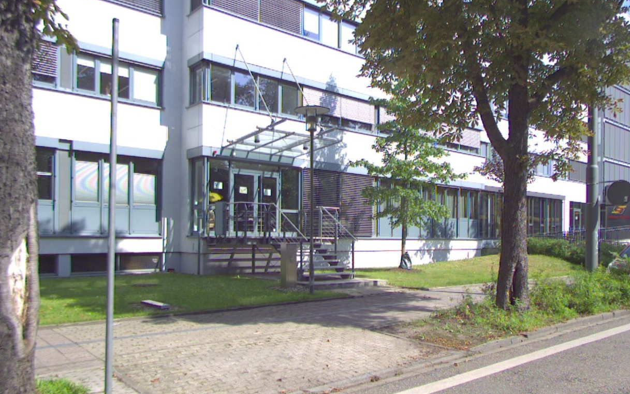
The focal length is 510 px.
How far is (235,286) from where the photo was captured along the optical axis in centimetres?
1298

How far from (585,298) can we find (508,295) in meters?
1.79

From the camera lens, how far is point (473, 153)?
2698cm

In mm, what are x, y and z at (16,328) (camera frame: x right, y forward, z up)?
(-4535, 7713, -1923)

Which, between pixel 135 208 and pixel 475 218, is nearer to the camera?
pixel 135 208

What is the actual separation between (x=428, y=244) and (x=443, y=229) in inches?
62.3

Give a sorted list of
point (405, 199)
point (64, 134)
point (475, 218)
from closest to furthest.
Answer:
1. point (64, 134)
2. point (405, 199)
3. point (475, 218)

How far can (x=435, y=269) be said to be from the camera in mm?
18933

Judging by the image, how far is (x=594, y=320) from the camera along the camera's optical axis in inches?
372

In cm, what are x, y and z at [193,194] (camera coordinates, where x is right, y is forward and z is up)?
(-418, 1776, 6)

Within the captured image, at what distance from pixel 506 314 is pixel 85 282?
1038 cm

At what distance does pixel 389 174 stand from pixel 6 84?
15.8 m

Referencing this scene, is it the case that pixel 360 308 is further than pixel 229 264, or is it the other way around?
pixel 229 264

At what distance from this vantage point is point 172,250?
1798 cm

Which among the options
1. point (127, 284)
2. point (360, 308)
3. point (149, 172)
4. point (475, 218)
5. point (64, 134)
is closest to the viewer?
point (360, 308)

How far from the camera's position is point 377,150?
72.9 feet

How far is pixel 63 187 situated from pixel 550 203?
3143 cm

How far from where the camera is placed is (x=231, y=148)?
57.7 ft

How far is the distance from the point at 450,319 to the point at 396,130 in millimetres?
10684

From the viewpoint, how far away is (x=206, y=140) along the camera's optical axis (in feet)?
55.9

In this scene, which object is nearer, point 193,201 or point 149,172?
point 193,201

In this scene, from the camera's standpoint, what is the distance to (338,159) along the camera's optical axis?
20.8 m

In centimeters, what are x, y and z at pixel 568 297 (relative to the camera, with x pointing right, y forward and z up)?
(486, 973, -186)
